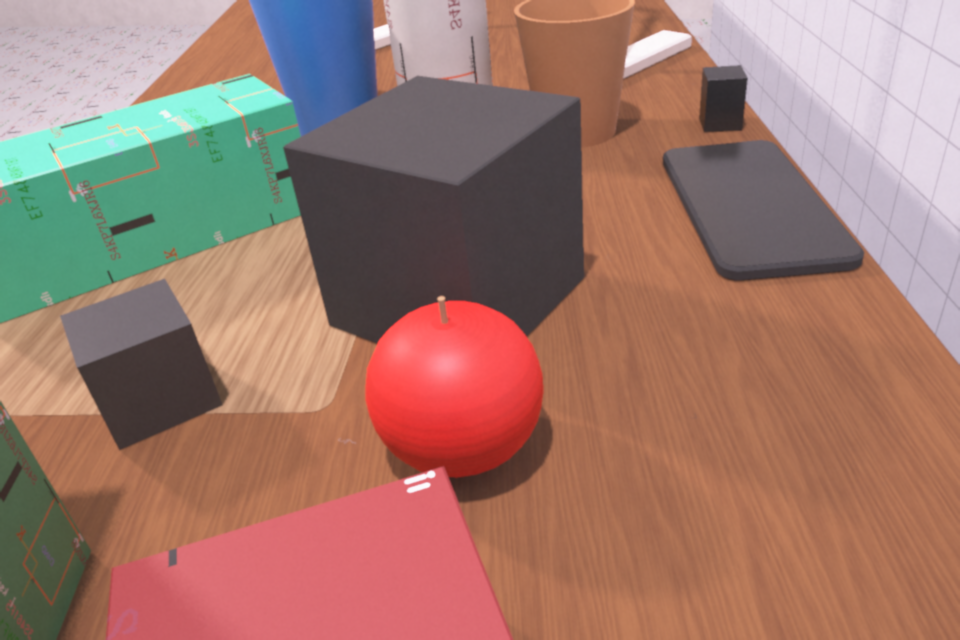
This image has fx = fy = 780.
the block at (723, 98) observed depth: 52.2cm
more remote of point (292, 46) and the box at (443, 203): point (292, 46)
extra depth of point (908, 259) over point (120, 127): 30.0cm
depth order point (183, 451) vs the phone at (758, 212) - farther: the phone at (758, 212)
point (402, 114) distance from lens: 34.9cm
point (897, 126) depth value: 74.4cm
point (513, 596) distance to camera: 25.3cm
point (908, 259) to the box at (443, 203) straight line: 61.8cm
